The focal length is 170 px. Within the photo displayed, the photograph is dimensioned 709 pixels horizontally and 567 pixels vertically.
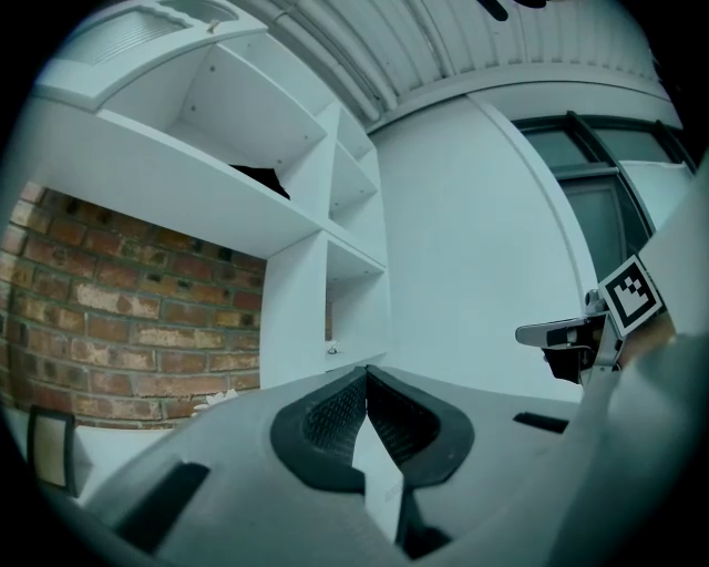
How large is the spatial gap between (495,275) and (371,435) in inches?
28.70

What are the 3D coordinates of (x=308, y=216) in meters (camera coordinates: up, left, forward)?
(0.119, 0.088, 0.275)

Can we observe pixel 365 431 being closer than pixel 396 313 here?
Yes

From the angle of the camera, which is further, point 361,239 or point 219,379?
point 361,239

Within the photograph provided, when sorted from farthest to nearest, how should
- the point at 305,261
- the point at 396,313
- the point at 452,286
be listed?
the point at 396,313 → the point at 452,286 → the point at 305,261

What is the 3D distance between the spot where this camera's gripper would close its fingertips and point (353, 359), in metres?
0.240

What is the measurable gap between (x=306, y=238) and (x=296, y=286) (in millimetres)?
99

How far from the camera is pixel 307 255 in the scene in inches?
12.46

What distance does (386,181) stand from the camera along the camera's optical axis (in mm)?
1011

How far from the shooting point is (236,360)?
0.371 metres

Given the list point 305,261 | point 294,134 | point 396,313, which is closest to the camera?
point 305,261

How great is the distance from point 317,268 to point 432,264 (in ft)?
2.047

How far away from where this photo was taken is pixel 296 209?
0.253 metres

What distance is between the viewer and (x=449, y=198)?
74.9cm

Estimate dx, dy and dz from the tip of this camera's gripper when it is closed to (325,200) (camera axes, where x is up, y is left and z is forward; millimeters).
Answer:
(226, 77, 213)

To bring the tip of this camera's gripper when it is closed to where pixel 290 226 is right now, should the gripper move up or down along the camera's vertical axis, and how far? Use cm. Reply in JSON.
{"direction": "up", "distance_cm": 16.1}

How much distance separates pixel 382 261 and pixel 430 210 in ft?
1.716

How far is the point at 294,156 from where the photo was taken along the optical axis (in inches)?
16.66

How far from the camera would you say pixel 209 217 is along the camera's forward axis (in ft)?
0.764

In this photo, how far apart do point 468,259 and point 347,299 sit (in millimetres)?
551

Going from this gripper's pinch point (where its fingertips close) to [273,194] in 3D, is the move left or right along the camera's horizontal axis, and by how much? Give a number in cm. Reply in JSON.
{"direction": "left", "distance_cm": 13.6}

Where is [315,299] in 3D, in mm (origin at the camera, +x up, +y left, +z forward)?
(-26, 75, 283)

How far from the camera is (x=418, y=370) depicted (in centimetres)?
68.7

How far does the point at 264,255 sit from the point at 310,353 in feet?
0.961

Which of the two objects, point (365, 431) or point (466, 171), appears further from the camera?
point (466, 171)

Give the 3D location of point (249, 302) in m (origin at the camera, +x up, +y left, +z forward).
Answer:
(-0.054, 0.314, 0.434)

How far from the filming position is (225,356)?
35.1cm
